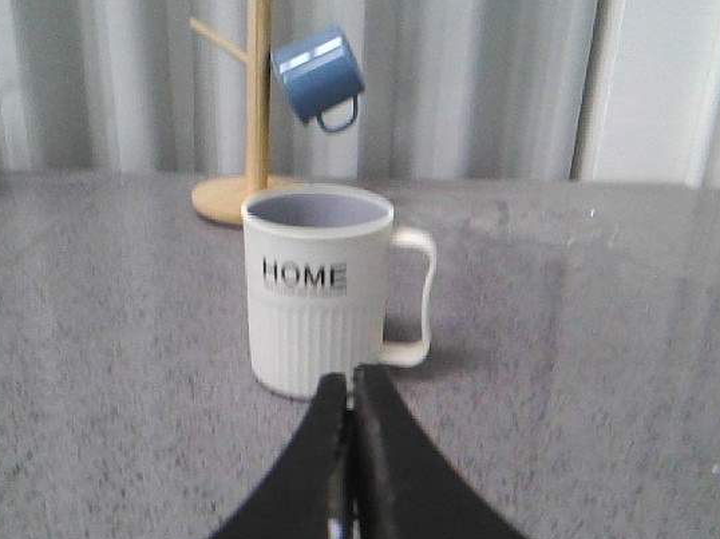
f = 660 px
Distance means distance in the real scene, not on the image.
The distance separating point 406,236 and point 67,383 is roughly 20.4 centimetres.
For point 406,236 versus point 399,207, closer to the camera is point 406,236.
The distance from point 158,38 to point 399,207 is 34.2 centimetres.
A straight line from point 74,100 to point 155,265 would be 36.5 centimetres long.
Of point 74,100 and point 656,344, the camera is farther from point 74,100.
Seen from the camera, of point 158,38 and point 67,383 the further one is point 158,38.
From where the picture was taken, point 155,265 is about 52.2 centimetres away.
